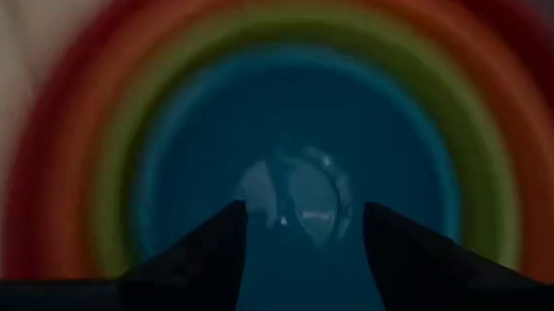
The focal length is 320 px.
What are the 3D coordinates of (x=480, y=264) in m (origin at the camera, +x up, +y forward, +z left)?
(-0.022, 0.064, -0.042)

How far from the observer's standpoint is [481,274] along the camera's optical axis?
60 mm

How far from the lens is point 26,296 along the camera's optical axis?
0.035m

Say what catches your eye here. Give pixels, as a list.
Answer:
- blue bowl (202, 150)

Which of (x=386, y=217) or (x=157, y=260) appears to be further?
(x=386, y=217)

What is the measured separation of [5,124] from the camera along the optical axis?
0.659ft

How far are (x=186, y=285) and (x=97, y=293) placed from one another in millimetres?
21

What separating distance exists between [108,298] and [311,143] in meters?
0.147

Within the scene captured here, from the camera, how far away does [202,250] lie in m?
0.068

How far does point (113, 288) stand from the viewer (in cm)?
3.4

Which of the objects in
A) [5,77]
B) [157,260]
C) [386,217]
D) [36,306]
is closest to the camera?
[36,306]

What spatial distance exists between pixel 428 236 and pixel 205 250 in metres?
0.054

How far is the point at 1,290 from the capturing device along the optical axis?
0.113 ft

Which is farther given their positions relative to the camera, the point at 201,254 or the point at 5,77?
the point at 5,77

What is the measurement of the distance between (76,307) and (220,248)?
37 mm

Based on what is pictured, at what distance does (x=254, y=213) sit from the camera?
16.3 cm

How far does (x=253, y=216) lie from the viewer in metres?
0.162

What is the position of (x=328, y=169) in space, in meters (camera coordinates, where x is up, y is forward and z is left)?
(-0.008, 0.174, -0.028)
